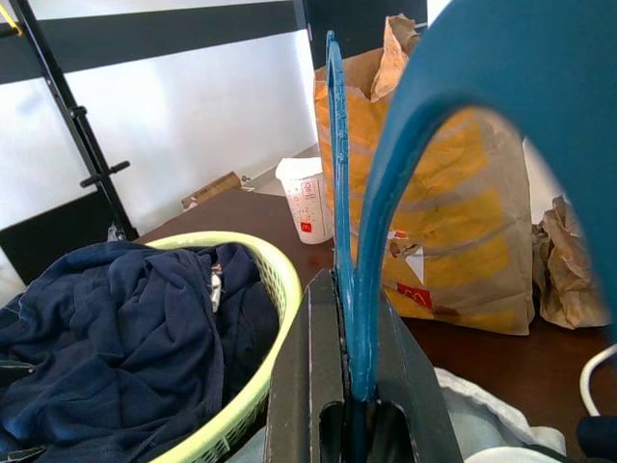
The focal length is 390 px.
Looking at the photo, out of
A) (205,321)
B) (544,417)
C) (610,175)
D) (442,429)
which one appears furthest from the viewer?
(205,321)

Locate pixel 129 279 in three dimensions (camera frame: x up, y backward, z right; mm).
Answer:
(-56, -405, -188)

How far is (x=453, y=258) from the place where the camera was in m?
0.326

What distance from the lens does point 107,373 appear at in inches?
12.45

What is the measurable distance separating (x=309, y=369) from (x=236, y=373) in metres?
0.286

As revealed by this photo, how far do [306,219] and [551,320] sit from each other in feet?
1.100

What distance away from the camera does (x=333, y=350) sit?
7.3cm

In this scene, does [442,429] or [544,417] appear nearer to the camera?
[442,429]

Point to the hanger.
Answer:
(337,193)

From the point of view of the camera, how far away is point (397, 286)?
14.82 inches

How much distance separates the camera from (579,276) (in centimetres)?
32.3

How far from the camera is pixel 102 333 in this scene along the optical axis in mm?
348

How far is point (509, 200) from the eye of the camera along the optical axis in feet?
1.017

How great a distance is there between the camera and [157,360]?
0.333 metres

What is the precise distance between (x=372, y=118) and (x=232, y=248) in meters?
0.235

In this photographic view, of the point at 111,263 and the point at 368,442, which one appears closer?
the point at 368,442

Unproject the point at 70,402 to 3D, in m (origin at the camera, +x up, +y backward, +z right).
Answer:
(-0.132, -0.287, -0.178)

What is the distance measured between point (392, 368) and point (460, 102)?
0.049 metres
